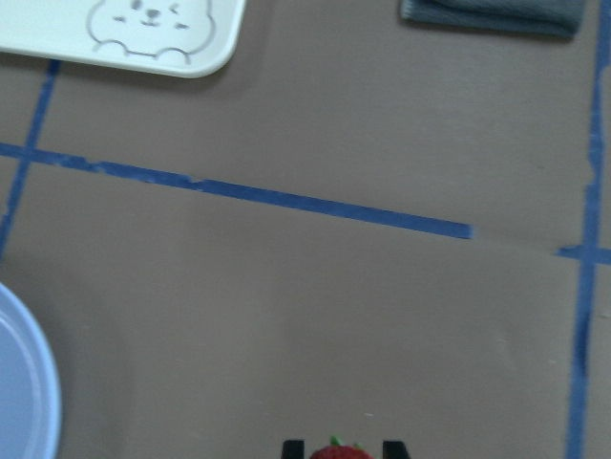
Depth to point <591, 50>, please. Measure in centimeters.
31.0 cm
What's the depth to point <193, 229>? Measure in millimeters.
316 mm
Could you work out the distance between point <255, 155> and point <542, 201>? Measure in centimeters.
19.9 cm
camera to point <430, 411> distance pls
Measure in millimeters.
277 mm
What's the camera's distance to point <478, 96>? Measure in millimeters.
312 mm
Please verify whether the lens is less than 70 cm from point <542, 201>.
Yep
